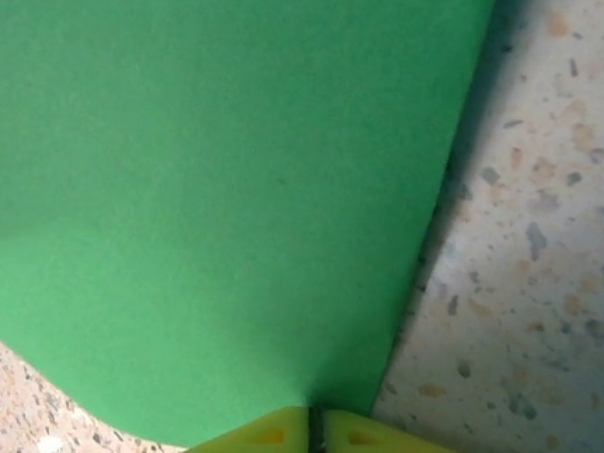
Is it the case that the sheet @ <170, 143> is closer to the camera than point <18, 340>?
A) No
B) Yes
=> B) Yes
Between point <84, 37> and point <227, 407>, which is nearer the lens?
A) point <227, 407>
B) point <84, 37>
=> B) point <84, 37>
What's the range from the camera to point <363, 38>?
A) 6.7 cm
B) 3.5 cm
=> A) 6.7 cm
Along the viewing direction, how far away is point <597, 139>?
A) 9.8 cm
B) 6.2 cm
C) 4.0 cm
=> B) 6.2 cm
